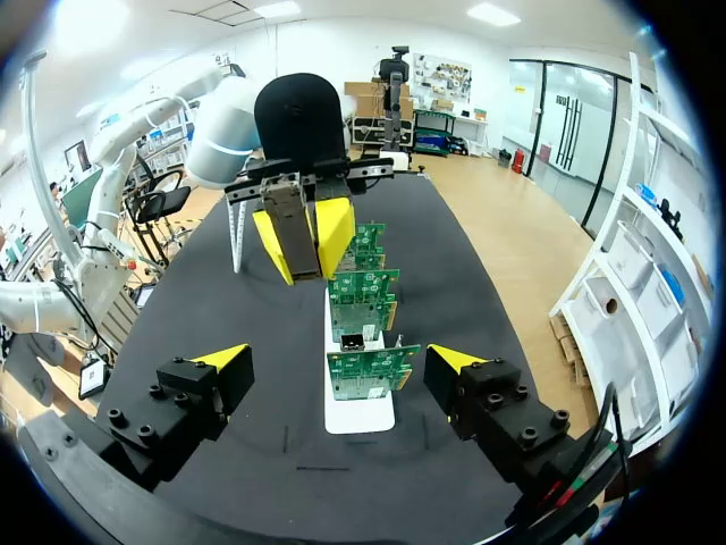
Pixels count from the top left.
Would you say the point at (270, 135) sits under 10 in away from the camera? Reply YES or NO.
YES
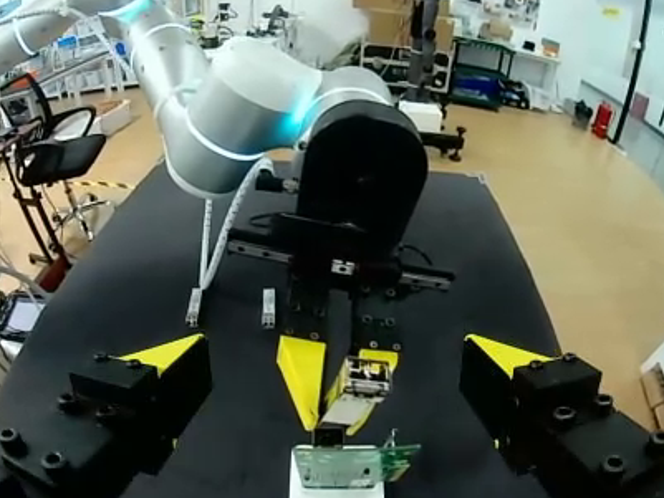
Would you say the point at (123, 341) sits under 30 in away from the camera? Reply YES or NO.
YES
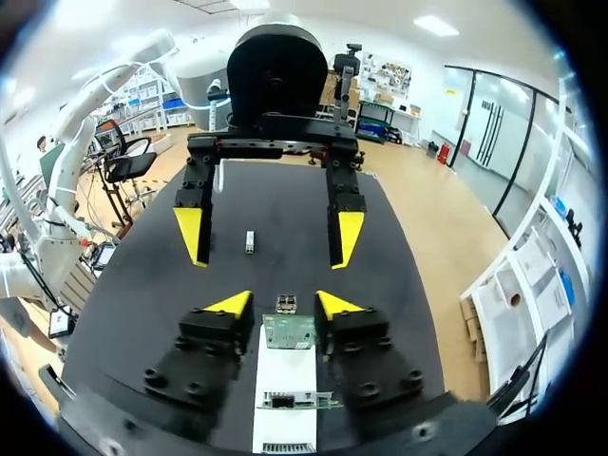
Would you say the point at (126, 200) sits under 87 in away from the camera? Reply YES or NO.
YES
